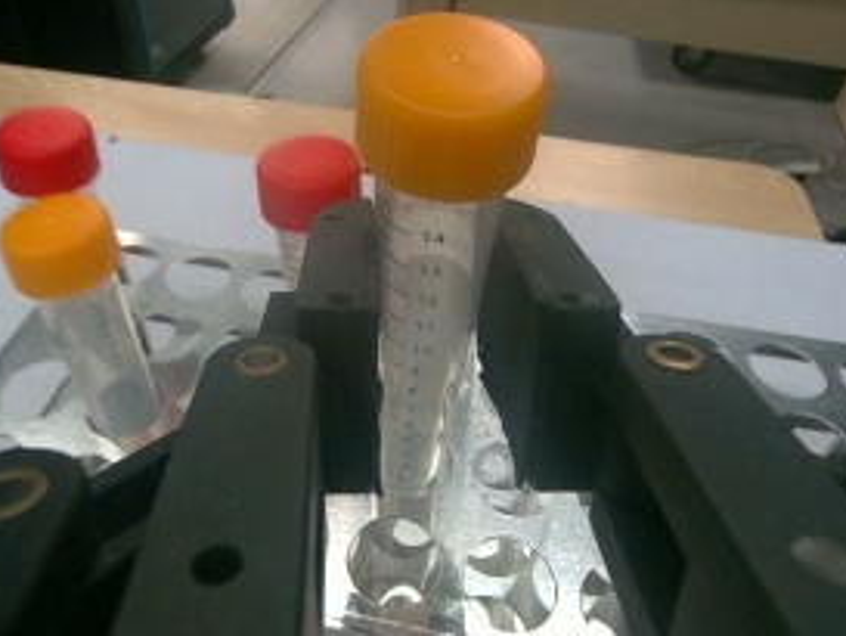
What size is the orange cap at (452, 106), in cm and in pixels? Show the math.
Real span ≈ 1.8 cm
Edge pixels: (356, 102), (545, 111)
Span in pixels = √((545 − 356)² + (111 − 102)²) = 189 px
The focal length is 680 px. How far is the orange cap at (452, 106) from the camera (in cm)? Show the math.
Depth = focal length × real span / span in pixels = 680 × 1.8 / 189 = 6.5 cm
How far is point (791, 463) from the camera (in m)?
0.058
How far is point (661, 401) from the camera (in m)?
0.066
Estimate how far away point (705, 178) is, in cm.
40.9
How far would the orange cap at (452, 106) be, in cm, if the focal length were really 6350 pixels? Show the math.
Depth = focal length × real span / span in pixels = 6350 × 1.8 / 189 = 60.5 cm
